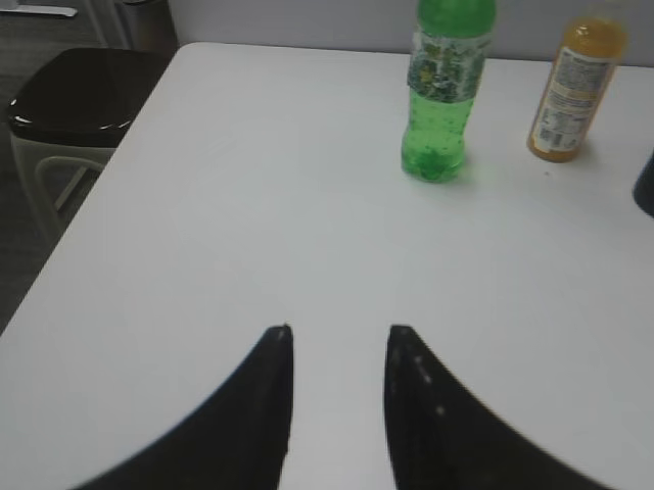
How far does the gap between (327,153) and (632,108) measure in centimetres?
34.9

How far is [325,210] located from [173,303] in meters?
0.154

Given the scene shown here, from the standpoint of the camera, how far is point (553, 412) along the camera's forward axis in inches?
13.15

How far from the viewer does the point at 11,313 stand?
1.175 meters

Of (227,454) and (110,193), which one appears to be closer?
(227,454)

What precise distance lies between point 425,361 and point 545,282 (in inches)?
13.52

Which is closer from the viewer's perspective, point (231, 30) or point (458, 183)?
point (458, 183)

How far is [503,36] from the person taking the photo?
2.006 feet

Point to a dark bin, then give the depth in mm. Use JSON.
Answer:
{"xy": [77, 94], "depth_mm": 855}

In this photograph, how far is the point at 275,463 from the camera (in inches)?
3.67

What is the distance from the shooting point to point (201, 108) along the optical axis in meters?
0.559

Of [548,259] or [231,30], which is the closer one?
[548,259]

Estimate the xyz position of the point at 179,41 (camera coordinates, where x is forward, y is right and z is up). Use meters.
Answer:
(0.655, -0.196, 0.245)

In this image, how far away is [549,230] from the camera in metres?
0.443

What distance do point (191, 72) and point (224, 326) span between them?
360 mm

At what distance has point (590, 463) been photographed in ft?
1.026

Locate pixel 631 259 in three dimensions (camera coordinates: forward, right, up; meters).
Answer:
(0.420, 0.250, -0.025)

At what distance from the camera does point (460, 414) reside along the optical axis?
0.262 feet

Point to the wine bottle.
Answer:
[646,183]
